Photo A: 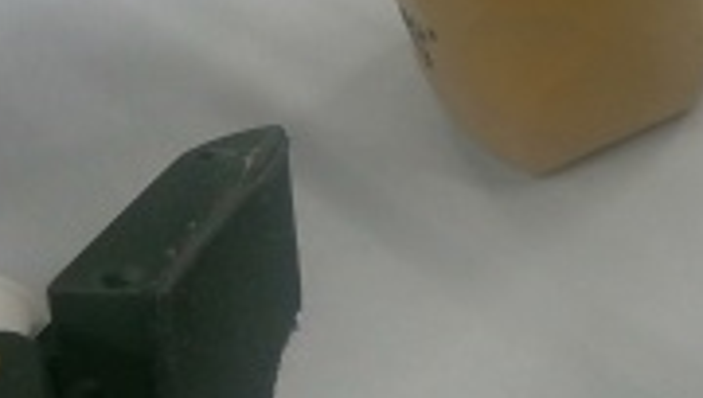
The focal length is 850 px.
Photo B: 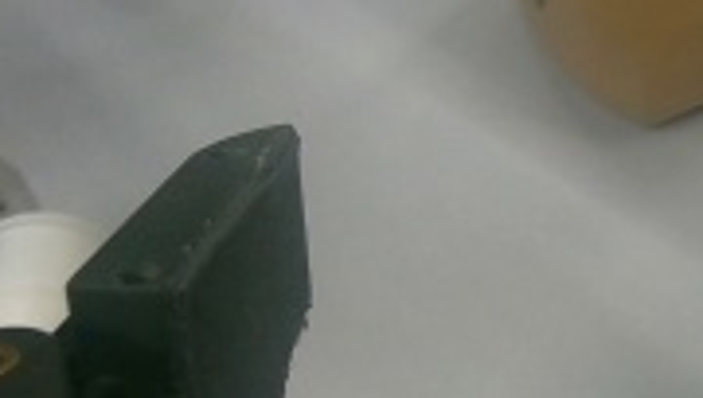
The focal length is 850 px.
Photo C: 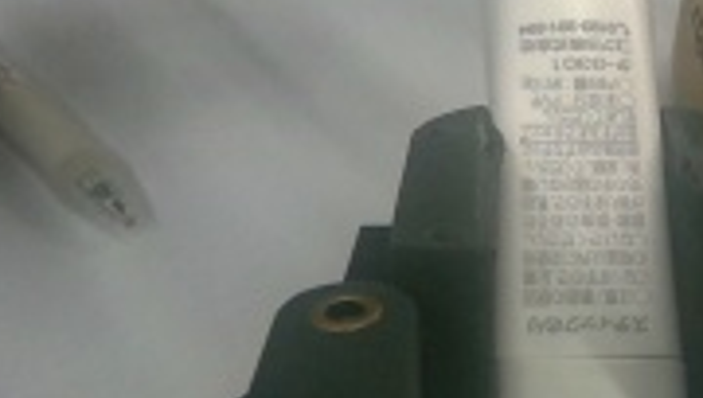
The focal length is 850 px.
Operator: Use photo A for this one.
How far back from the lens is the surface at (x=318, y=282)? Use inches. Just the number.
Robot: 7.6
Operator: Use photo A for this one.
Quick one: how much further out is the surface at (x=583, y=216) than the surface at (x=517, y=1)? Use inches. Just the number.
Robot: 1.1
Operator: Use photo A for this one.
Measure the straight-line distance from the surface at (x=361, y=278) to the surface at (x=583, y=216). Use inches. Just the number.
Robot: 2.0
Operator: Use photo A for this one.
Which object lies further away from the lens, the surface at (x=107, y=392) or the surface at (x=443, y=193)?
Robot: surface at (x=443, y=193)
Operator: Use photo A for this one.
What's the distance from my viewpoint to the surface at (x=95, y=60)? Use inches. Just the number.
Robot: 11.0
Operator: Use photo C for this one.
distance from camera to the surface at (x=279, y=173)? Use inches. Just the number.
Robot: 8.4
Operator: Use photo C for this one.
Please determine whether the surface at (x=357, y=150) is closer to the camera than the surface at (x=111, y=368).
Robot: Nope.
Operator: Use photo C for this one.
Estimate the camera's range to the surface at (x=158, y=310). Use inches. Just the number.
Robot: 7.5
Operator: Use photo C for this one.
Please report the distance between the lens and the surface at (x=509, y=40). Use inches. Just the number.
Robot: 3.7
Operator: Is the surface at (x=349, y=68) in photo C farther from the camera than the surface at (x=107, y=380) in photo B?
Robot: Yep.
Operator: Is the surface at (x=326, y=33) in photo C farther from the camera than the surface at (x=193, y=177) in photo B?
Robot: Yep.
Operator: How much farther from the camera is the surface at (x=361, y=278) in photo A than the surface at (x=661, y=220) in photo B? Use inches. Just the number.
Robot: 1.2
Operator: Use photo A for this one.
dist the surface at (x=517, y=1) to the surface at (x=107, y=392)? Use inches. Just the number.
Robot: 4.1
